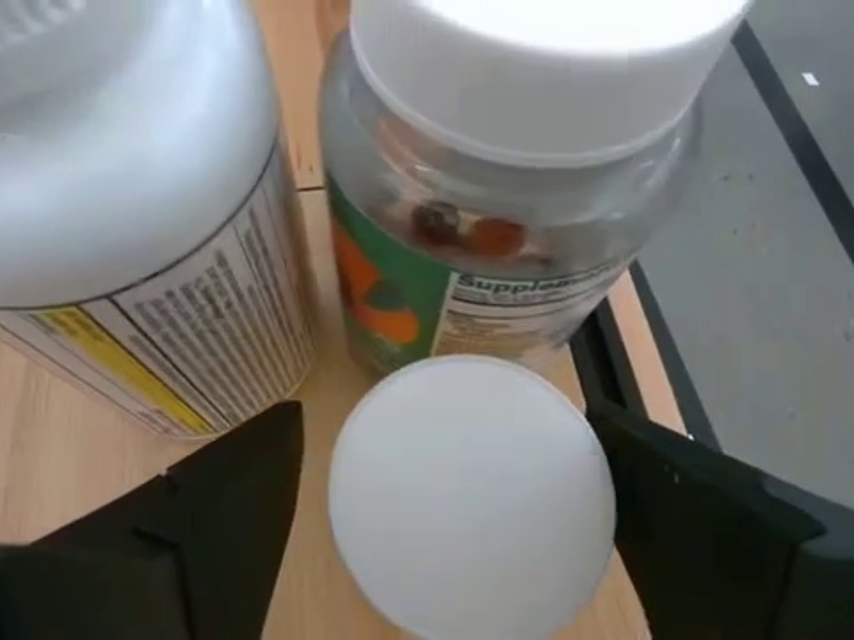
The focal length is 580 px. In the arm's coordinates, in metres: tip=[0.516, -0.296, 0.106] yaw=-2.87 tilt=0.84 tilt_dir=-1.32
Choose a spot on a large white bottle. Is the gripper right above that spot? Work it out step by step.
Large white bottle: pixel (98, 212)
Going straight down, the gripper lands at: (454, 420)
Error right in the picture ≈ -0.049 m
Error up in the picture ≈ 0.011 m
Picture right, in the arm's axes = (cos(yaw), sin(yaw)) = (cos(-2.87), sin(-2.87)) = (-0.963, -0.268)
Picture up, in the arm's axes = (-sin(yaw), cos(yaw)) = (0.268, -0.963)
Move = error right × picture right + error up × picture up = -0.049 × (-0.963, -0.268) + 0.011 × (0.268, -0.963) = (0.050, 0.003) m
New position = tip + move = (0.516, -0.296) + (0.050, 0.003) = (0.566, -0.293) m
Length of the move = √(0.050² + 0.003²) = 0.050 m
Lined up (within 0.02 m)? 0.050 ≥ 0.02, so no
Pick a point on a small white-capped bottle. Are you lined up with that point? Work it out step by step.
Small white-capped bottle: pixel (474, 489)
Going straight down, the gripper lands at: (454, 420)
Error right in the picture ≈ 0.001 m
Error up in the picture ≈ -0.016 m
Picture right, in the arm's axes = (cos(yaw), sin(yaw)) = (cos(-2.87), sin(-2.87)) = (-0.963, -0.268)
Picture up, in the arm's axes = (-sin(yaw), cos(yaw)) = (0.268, -0.963)
Move = error right × picture right + error up × picture up = 0.001 × (-0.963, -0.268) + (-0.016) × (0.268, -0.963) = (-0.005, 0.015) m
New position = tip + move = (0.516, -0.296) + (-0.005, 0.015) = (0.511, -0.281) m
Length of the move = √((-0.005)² + 0.015²) = 0.016 m
Lined up (within 0.02 m)? 0.016 < 0.02, so yes
